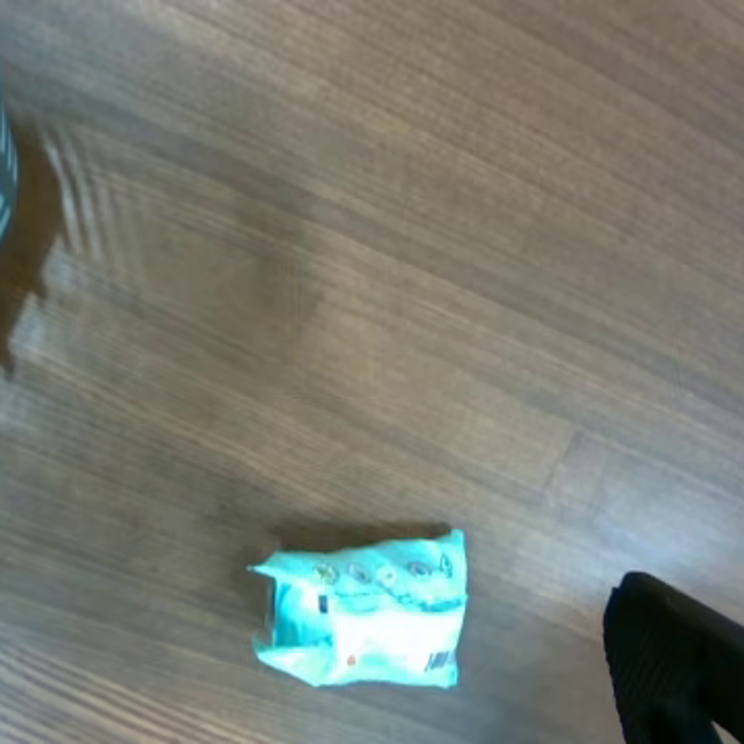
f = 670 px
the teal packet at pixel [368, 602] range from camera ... 31.8 centimetres.
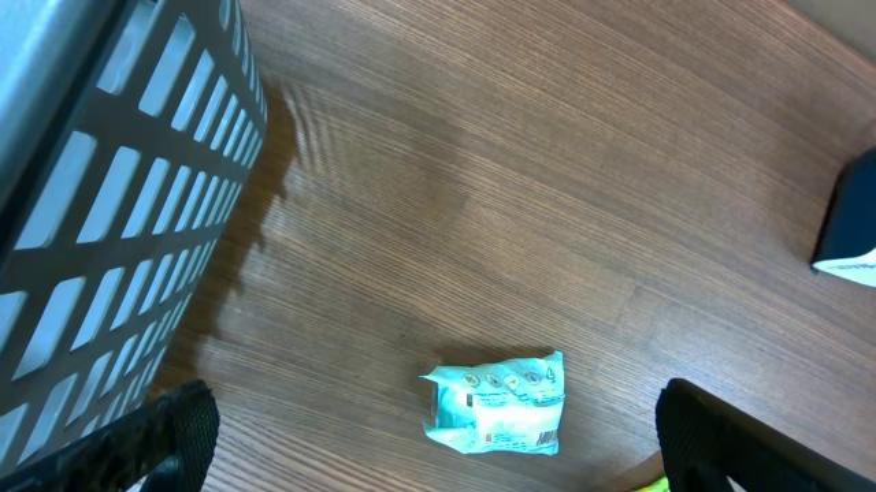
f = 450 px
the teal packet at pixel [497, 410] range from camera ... 31.1 centimetres.
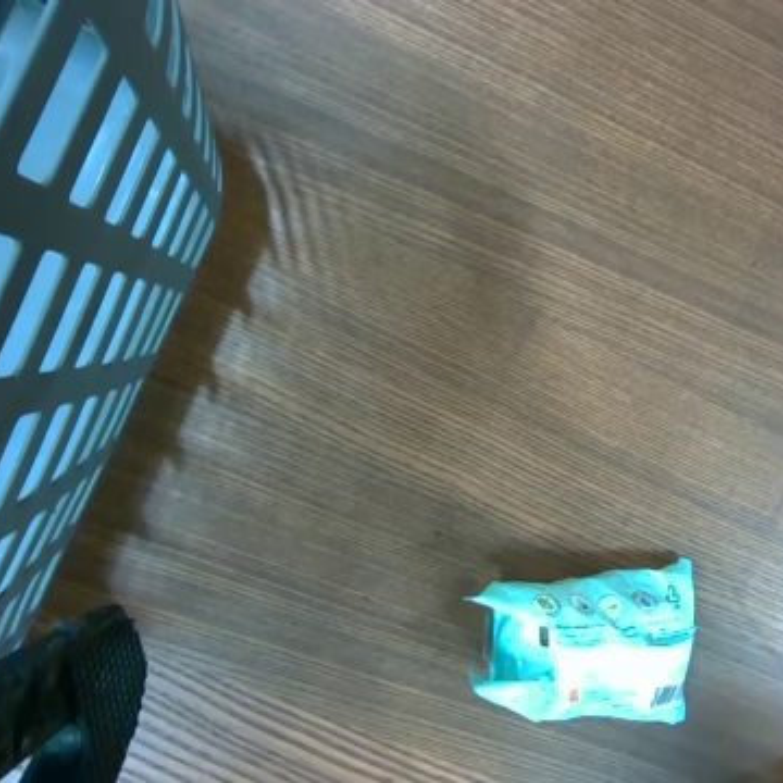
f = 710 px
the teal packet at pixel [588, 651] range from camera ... 31.1 centimetres.
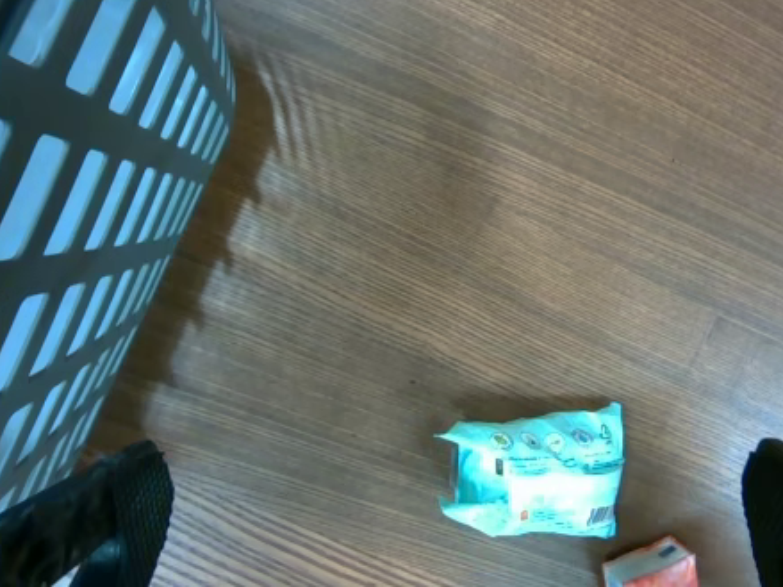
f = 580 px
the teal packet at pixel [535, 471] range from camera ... 31.6 centimetres.
